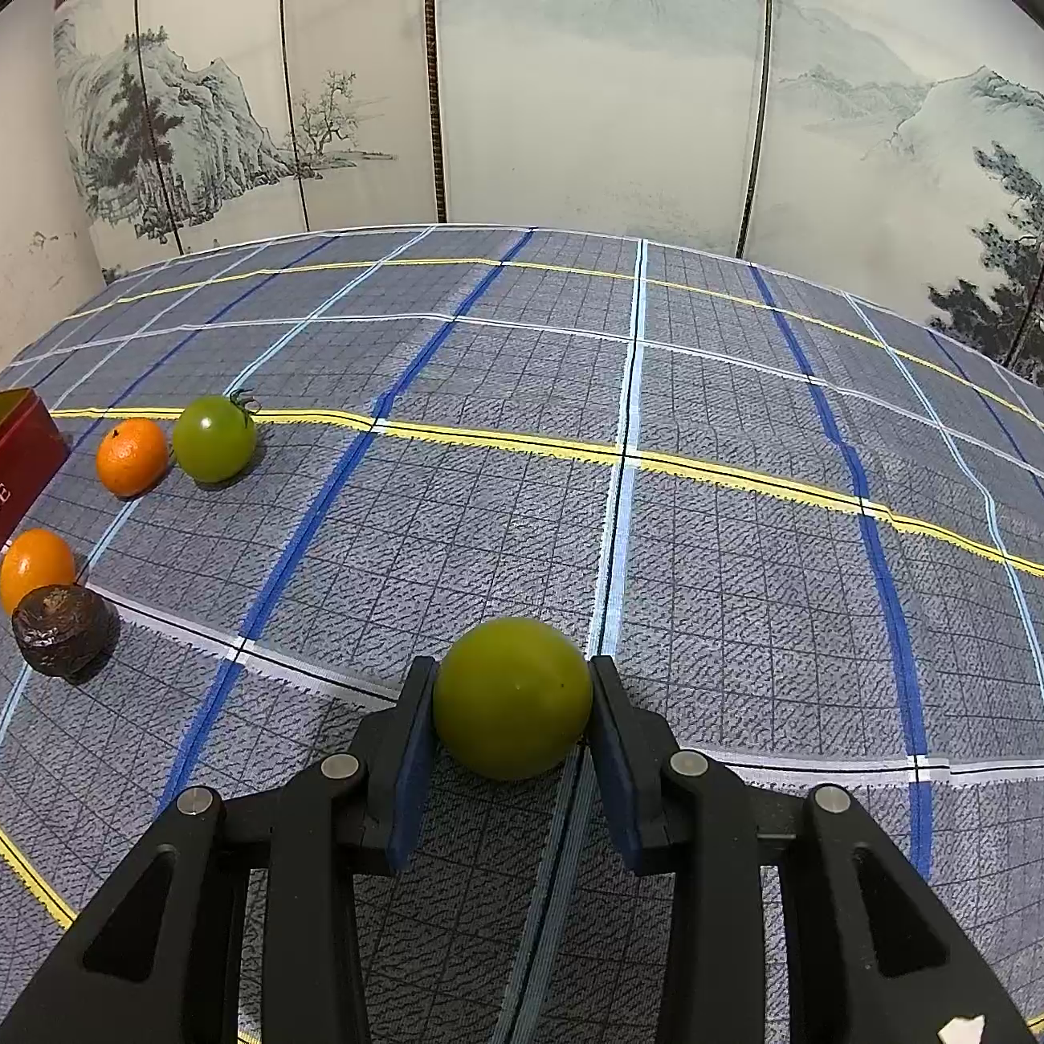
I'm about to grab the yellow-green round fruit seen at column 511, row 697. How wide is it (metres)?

0.033 m

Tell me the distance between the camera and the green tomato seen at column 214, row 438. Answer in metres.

0.162 m

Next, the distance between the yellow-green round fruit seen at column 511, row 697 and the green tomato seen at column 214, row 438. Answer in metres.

0.150 m

